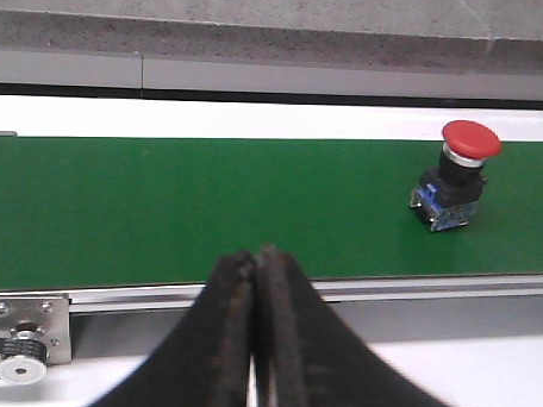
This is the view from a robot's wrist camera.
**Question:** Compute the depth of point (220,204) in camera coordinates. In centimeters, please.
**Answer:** 41.4 cm

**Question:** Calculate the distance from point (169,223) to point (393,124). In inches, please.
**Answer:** 13.4 in

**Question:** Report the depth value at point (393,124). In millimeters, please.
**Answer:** 646 mm

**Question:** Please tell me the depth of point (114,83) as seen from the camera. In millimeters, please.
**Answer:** 611 mm

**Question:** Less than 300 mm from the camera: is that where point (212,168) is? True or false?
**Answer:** false

